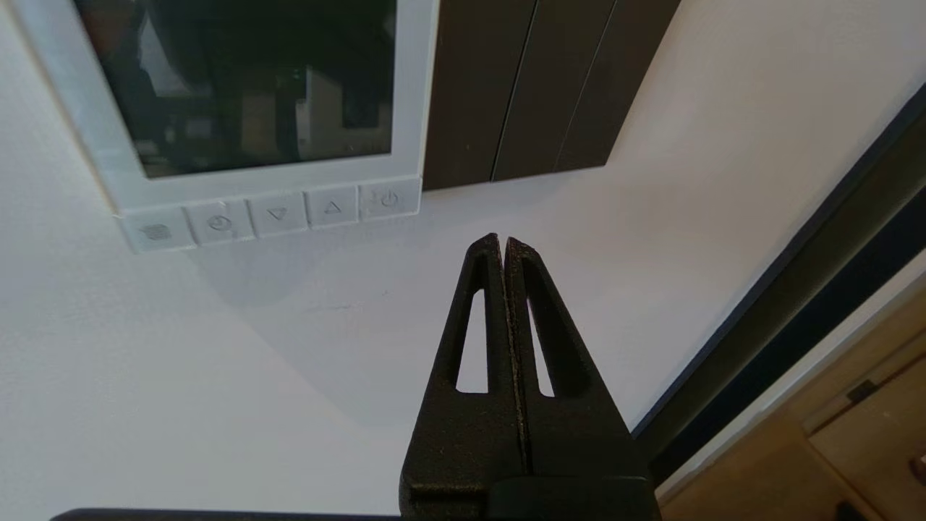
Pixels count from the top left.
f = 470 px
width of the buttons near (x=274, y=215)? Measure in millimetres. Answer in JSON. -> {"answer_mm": 15}
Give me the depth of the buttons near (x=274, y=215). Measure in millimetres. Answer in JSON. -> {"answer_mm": 139}
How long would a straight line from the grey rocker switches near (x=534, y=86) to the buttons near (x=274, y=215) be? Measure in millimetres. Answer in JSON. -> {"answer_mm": 91}
